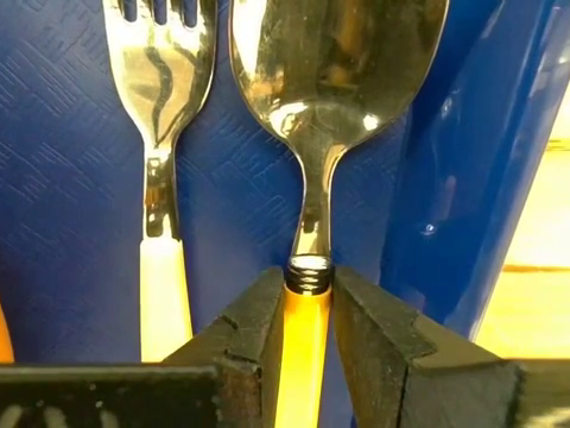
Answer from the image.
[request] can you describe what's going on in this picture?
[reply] a dark gripper is reaching in from the bottom of the view, with its jaws on either side of the yellow-orange handle of a metal spoon. a fork with a pale yellow handle lies to the left, and both are on a textured blue surface with a raised edge. a bright, light-coloured surface shows past the blue edge on the right.
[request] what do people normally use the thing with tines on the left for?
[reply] it's for picking up or spearing food when eating.
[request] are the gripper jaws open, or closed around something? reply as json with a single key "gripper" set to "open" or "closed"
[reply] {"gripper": "closed"}
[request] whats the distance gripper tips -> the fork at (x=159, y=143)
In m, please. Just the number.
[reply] 0.055
